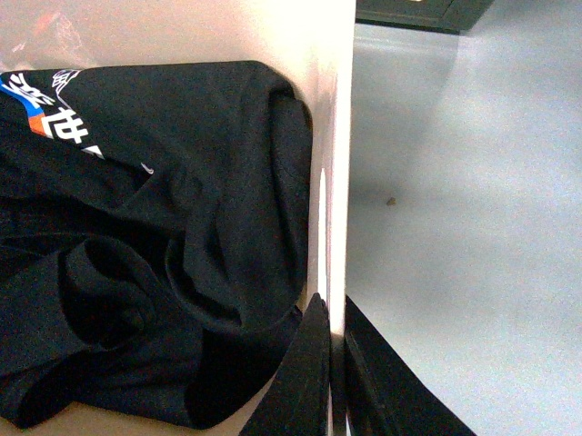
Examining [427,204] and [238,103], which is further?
[427,204]

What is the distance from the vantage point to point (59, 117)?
0.890 ft

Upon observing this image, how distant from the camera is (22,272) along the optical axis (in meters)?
0.26

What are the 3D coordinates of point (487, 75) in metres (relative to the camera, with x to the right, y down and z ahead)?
(0.189, -0.141, 0.345)

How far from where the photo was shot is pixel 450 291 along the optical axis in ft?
1.12

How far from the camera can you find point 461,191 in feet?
1.13

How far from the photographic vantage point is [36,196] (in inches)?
11.38

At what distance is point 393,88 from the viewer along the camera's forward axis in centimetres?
34.8

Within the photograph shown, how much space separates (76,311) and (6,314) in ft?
0.15

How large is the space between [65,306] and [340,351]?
0.23 m

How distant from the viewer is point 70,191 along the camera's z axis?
0.913 ft

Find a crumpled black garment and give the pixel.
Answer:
(182, 227)

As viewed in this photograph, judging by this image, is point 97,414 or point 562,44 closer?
point 97,414

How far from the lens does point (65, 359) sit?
24.5 centimetres

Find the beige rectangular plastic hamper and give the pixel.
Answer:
(273, 32)

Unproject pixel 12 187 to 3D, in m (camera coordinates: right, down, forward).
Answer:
(-0.223, -0.028, 0.287)

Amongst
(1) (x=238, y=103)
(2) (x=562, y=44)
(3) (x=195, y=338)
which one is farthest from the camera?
(2) (x=562, y=44)

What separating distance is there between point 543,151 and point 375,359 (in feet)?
1.19

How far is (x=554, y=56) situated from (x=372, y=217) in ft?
0.76
